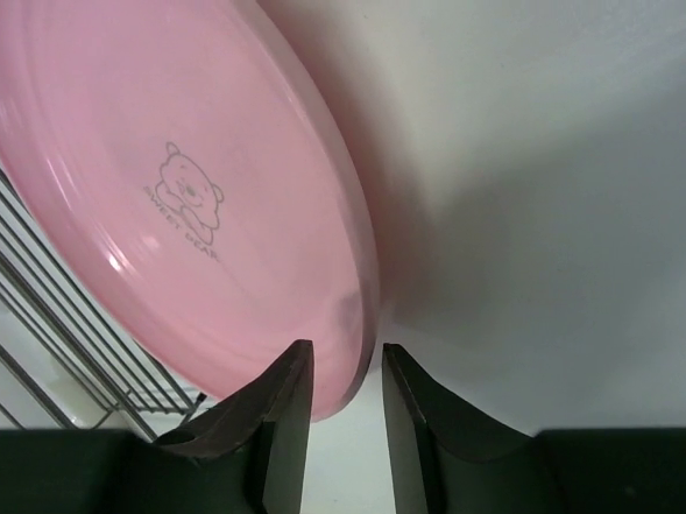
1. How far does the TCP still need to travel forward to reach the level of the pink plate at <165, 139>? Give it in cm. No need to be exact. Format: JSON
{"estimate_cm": 6}
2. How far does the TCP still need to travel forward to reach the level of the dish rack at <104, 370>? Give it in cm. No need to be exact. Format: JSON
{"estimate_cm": 13}
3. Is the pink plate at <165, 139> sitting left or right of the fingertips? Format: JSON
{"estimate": "left"}
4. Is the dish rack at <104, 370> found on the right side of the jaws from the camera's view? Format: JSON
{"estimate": false}
